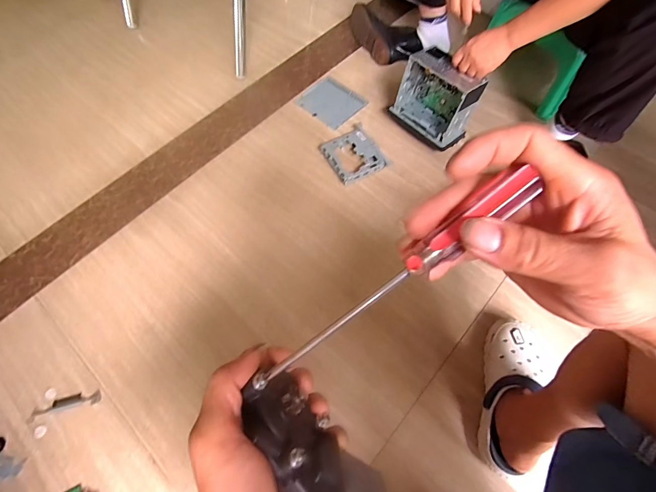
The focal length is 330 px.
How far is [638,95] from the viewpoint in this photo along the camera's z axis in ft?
1.871

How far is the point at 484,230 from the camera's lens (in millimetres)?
171

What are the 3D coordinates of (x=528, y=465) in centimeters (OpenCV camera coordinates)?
(32.8, 35.7, 53.8)

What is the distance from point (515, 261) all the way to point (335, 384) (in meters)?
0.579

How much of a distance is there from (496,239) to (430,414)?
0.602 meters

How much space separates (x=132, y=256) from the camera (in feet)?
2.655

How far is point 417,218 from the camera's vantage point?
7.48 inches

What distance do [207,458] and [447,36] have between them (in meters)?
1.168

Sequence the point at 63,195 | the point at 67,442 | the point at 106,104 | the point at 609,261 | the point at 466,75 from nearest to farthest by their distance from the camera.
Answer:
the point at 609,261 → the point at 67,442 → the point at 466,75 → the point at 63,195 → the point at 106,104

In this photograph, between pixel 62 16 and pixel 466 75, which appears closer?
pixel 466 75

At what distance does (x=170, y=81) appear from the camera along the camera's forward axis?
1050mm

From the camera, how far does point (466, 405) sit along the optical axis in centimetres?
65.7

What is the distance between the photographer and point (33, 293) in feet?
2.606

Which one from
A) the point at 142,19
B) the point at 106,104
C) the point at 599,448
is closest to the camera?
the point at 599,448

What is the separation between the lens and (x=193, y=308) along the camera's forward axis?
748 mm

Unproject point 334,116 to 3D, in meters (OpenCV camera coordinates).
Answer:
(0.020, -0.386, 0.986)

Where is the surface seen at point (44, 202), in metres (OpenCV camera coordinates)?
(-0.759, -0.116, 0.882)

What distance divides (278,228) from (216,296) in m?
0.222

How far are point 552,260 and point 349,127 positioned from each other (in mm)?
874

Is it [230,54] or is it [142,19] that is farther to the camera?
[142,19]

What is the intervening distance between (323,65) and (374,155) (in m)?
0.427

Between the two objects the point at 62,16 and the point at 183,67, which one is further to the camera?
the point at 62,16

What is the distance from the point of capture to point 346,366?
68.3 centimetres
